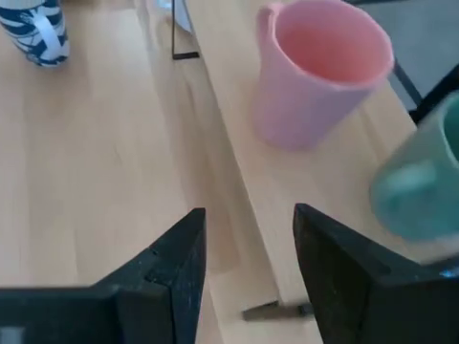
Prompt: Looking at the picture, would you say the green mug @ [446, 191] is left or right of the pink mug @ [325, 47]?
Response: Right.

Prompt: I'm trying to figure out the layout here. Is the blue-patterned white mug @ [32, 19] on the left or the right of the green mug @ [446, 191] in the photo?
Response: Left.

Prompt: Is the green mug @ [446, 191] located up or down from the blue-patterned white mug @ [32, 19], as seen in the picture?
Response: Down.

